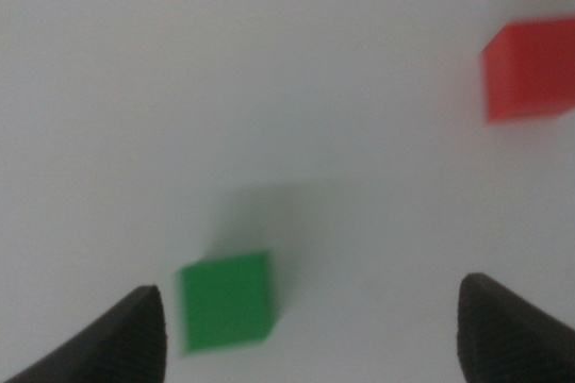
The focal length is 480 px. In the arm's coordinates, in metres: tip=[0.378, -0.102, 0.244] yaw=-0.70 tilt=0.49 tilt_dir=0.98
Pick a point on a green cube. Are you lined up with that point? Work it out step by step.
Green cube: pixel (224, 283)
Going straight down, the gripper lands at: (330, 267)
Offset right in the picture ≈ -0.063 m
Offset up in the picture ≈ -0.005 m
Picture right, in the arm's axes = (cos(yaw), sin(yaw)) = (cos(-0.70), sin(-0.70)) = (0.765, -0.644)
Picture up, in the arm's axes = (-sin(yaw), cos(yaw)) = (0.644, 0.765)
Move = offset right × picture right + offset up × picture up = -0.063 × (0.765, -0.644) + (-0.005) × (0.644, 0.765) = (-0.051, 0.037) m
Target = tip + move = (0.378, -0.102) + (-0.051, 0.037) = (0.327, -0.065) m
Length of the move = √((-0.051)² + 0.037²) = 0.063 m
Lined up (within 0.02 m)? 0.063 ≥ 0.02, so no
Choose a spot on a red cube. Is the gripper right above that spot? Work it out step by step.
Red cube: pixel (539, 53)
Going straight down, the gripper lands at: (330, 267)
Offset right in the picture ≈ 0.130 m
Offset up in the picture ≈ 0.124 m
Picture right, in the arm's axes = (cos(yaw), sin(yaw)) = (cos(-0.70), sin(-0.70)) = (0.765, -0.644)
Picture up, in the arm's axes = (-sin(yaw), cos(yaw)) = (0.644, 0.765)
Move = offset right × picture right + offset up × picture up = 0.130 × (0.765, -0.644) + 0.124 × (0.644, 0.765) = (0.179, 0.011) m
Target = tip + move = (0.378, -0.102) + (0.179, 0.011) = (0.557, -0.091) m
Length of the move = √(0.179² + 0.011²) = 0.179 m
Lined up (within 0.02 m)? 0.179 ≥ 0.02, so no
